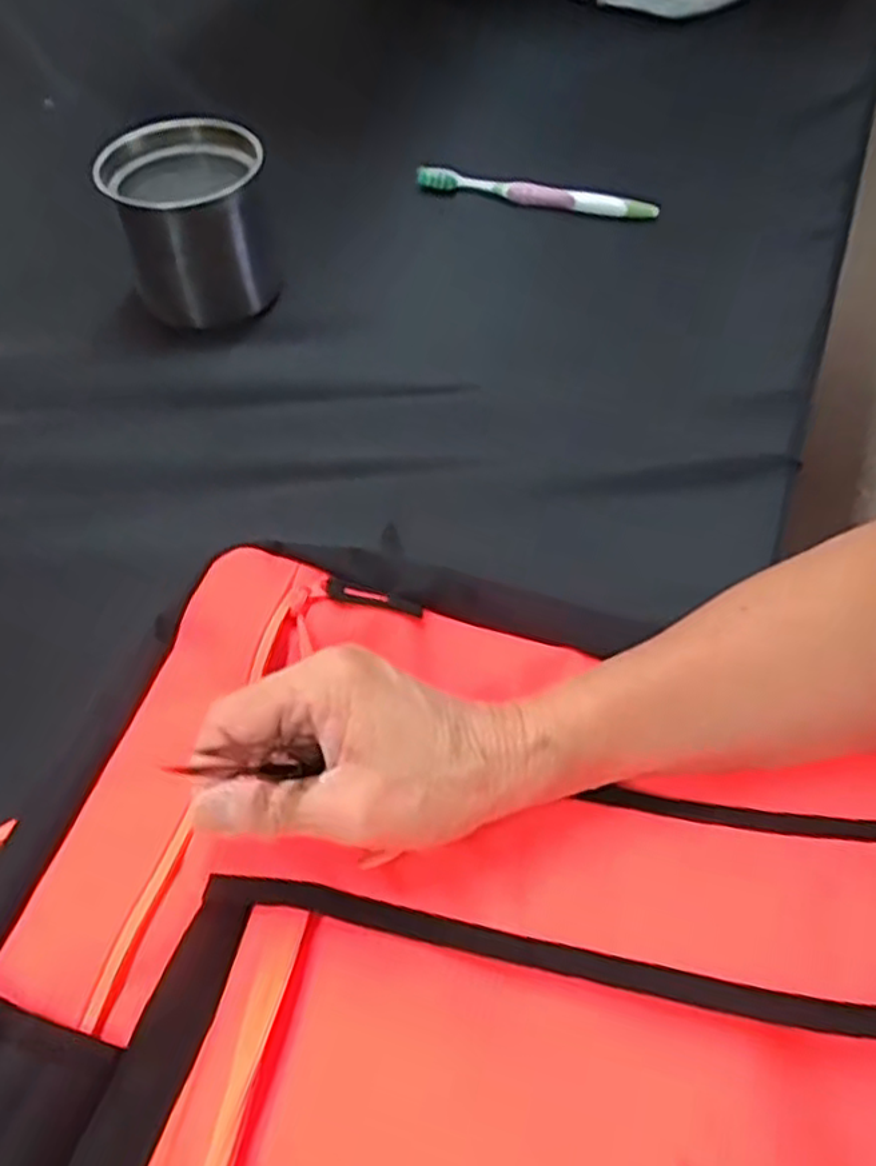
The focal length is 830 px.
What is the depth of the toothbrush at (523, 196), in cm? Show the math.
Edge pixels: (415, 176), (659, 214)
Actual size across the view ≈ 19.1 cm
Apparent size = √((659 − 415)² + (214 − 176)²) = 247 px
Distance = focal length × actual size ÷ apparent size = 830 × 19.1 ÷ 247 = 64.2 cm
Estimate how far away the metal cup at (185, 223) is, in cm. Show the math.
Edge pixels: (185, 116), (185, 329)
Actual size across the view ≈ 14.5 cm
Apparent size = 329 − 116 = 213 px
Distance = focal length × actual size ÷ apparent size = 830 × 14.5 ÷ 213 = 56.5 cm
